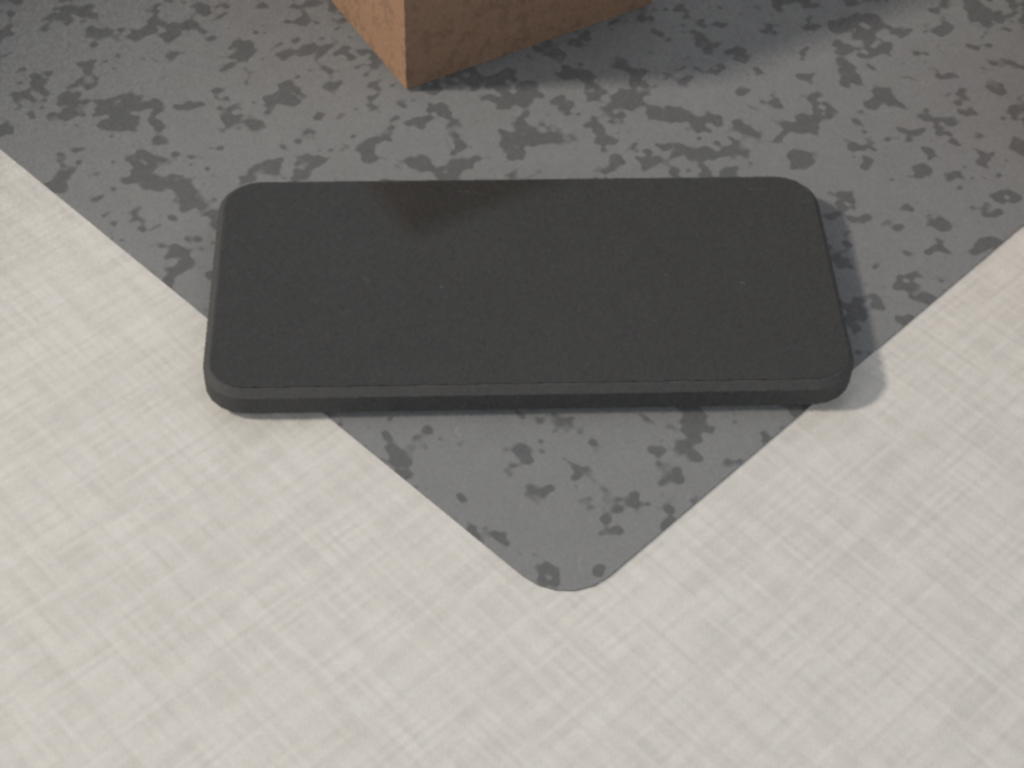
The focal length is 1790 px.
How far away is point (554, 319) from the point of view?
41.5 centimetres

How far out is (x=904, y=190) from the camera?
0.460 meters

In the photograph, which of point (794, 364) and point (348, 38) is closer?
point (794, 364)

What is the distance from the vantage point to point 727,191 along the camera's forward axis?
446 mm

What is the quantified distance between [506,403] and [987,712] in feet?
0.405

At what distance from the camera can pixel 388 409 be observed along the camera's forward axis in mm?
404

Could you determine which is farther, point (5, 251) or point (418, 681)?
point (5, 251)

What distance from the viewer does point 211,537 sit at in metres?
0.382

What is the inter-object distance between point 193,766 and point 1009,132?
27.3 cm

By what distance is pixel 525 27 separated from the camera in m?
0.489

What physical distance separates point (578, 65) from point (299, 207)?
9.8 centimetres

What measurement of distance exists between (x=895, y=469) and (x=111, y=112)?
0.225 meters

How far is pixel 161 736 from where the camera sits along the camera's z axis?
35.0 cm

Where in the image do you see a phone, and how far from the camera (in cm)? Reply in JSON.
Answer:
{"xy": [523, 296], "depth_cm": 42.0}

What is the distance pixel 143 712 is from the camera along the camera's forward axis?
35.3cm

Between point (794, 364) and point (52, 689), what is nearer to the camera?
point (52, 689)

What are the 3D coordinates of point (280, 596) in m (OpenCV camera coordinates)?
(-0.048, 0.044, 0.372)

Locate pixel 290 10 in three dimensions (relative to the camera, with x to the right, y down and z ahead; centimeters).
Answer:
(-6.3, -10.6, 50.5)
